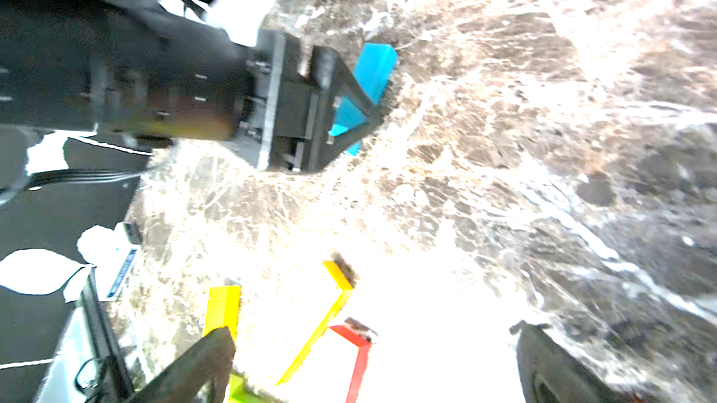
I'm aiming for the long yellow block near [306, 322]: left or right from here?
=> left
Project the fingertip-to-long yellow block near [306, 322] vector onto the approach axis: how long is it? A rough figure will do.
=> 81 mm
